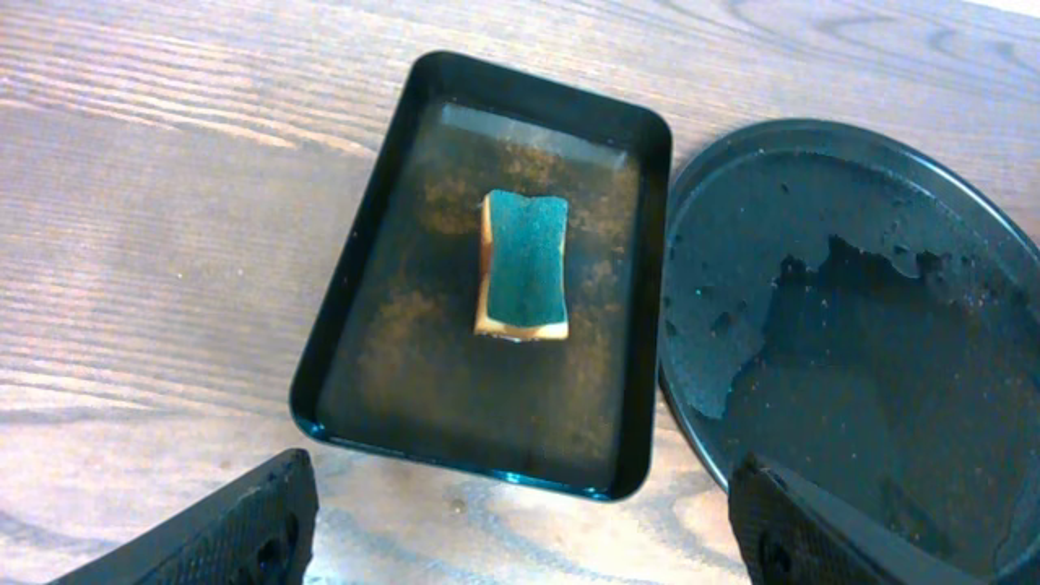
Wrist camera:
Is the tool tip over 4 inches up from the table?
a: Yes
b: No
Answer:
a
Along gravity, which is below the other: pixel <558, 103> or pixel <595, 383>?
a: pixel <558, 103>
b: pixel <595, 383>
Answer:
b
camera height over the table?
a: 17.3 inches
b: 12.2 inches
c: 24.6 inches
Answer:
b
